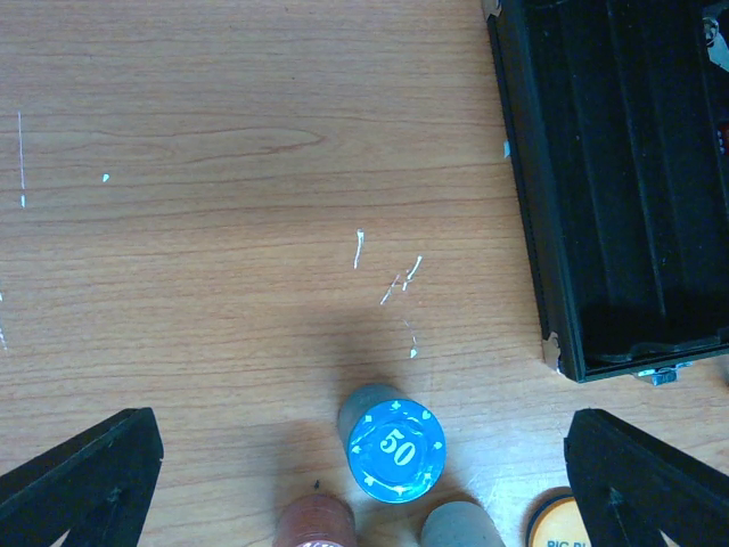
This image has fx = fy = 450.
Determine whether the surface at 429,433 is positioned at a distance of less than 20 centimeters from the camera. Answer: Yes.
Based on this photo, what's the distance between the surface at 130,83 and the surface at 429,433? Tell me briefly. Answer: I get 21.6 centimeters.
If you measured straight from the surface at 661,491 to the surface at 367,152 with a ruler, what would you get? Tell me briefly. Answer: Estimated: 19.3 centimeters.
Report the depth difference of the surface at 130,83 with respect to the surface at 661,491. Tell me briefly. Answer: The gap is 15.4 centimeters.
